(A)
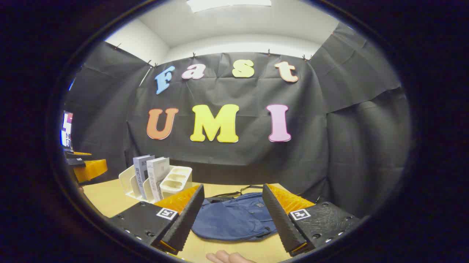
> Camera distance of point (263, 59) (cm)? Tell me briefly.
The camera is 85.0 cm from point (263, 59).
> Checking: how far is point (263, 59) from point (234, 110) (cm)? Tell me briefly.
Just about 69.7 cm.
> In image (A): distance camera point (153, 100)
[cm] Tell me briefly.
Roughly 86.3 cm.
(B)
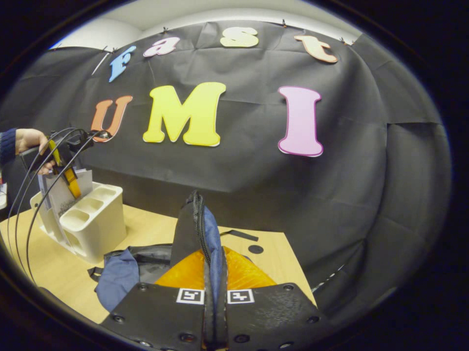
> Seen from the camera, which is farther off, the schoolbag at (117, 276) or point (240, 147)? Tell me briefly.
Point (240, 147) is farther.
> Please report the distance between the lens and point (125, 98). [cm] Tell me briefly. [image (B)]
About 59.1 cm from the camera.
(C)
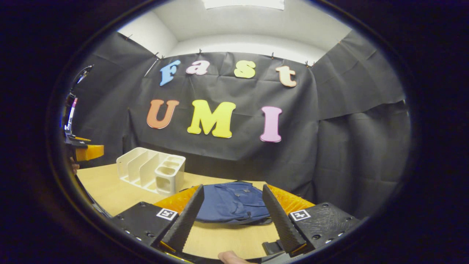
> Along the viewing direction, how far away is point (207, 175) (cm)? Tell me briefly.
It's 87.1 cm away.
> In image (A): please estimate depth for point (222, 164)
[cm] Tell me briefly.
Close to 79.8 cm.
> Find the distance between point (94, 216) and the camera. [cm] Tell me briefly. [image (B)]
24.5 cm from the camera.
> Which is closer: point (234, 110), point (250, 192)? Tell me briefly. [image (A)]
Going with point (250, 192).
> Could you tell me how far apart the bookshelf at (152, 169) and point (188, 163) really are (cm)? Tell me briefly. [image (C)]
About 34.3 cm apart.
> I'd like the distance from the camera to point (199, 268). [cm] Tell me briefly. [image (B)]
About 9.1 cm from the camera.
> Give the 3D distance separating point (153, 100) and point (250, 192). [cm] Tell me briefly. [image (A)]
Around 116.1 cm, point to point.
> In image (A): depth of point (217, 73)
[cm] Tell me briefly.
86.8 cm, roughly.
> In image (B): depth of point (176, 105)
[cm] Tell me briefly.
Depth: 57.5 cm.
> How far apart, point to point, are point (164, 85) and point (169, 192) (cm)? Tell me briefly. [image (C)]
Somewhere around 104.3 cm.
